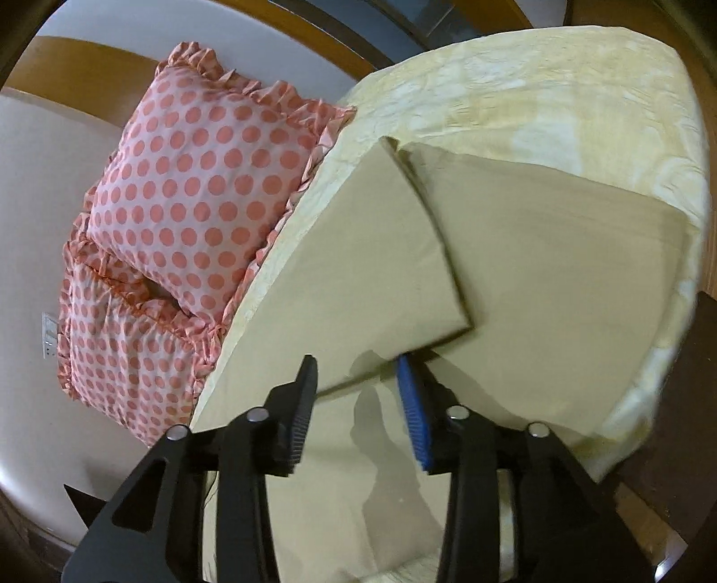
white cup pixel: white cup not visible
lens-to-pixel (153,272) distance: 36.4 centimeters
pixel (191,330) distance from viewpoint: 45.0 centimeters
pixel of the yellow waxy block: not in view
